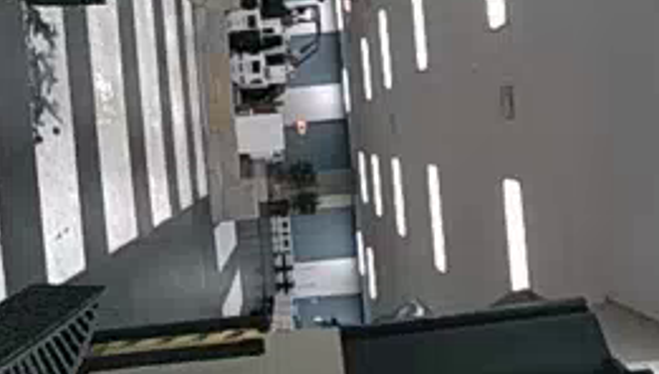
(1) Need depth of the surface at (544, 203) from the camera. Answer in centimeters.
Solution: ~370 centimeters
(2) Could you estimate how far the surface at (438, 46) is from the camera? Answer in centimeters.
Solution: ~577 centimeters
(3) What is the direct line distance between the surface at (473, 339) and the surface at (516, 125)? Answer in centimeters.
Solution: ~277 centimeters
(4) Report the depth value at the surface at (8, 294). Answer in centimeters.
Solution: ~196 centimeters
